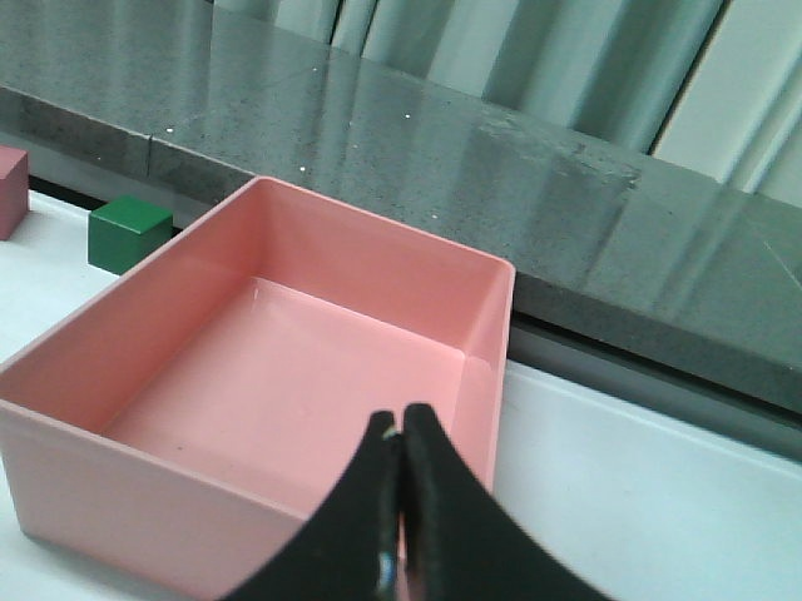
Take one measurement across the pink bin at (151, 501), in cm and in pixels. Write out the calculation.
True span ≈ 35.9 cm
Edge pixels: (9, 478), (513, 278)
Span in the image = √((513 - 9)² + (478 - 278)²) = 542 px
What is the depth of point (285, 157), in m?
0.611
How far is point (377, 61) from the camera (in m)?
1.101
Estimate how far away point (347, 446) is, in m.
0.428
